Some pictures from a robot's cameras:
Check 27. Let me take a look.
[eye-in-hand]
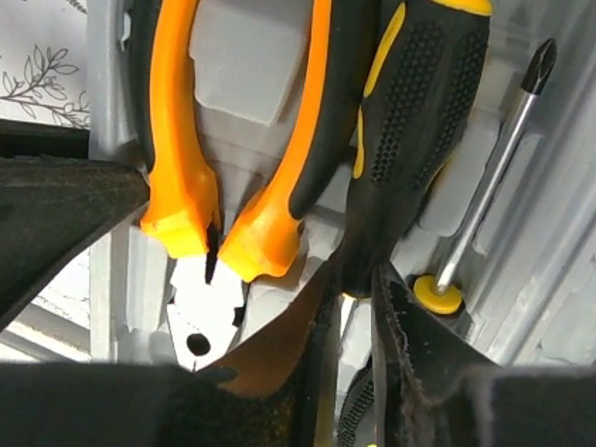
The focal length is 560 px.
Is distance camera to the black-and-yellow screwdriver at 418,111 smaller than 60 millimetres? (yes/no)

no

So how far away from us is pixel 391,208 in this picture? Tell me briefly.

Looks like 134 millimetres.

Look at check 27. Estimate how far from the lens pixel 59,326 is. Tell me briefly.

Around 241 millimetres.

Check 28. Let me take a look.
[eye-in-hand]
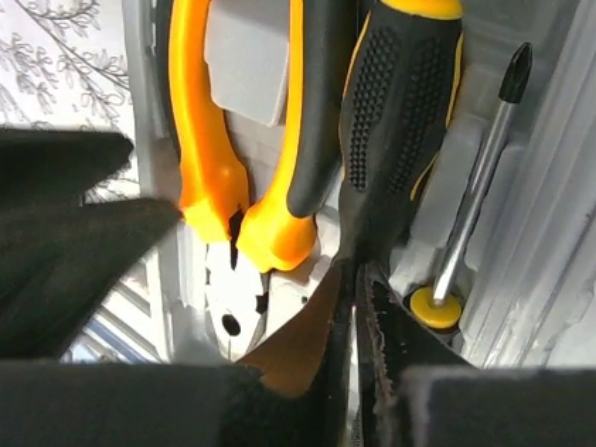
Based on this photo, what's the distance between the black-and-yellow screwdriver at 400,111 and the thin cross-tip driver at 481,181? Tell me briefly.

Roughly 29 millimetres.

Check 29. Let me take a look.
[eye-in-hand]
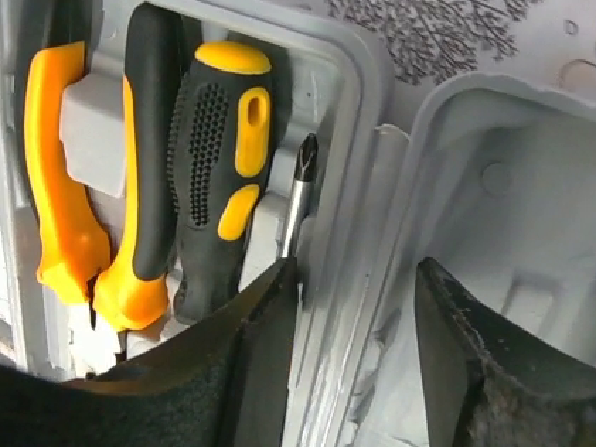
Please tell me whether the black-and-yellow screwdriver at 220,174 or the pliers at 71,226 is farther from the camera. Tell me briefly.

the pliers

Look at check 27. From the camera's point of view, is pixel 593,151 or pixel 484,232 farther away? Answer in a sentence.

It's pixel 484,232.

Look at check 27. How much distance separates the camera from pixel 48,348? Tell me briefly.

Somewhere near 250 millimetres.

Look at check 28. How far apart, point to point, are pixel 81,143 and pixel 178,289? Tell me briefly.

Looks like 87 millimetres.

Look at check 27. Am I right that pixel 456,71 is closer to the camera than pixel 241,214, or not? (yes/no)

yes

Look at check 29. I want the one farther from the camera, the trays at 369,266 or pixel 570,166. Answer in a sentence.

The trays at 369,266 are deeper.

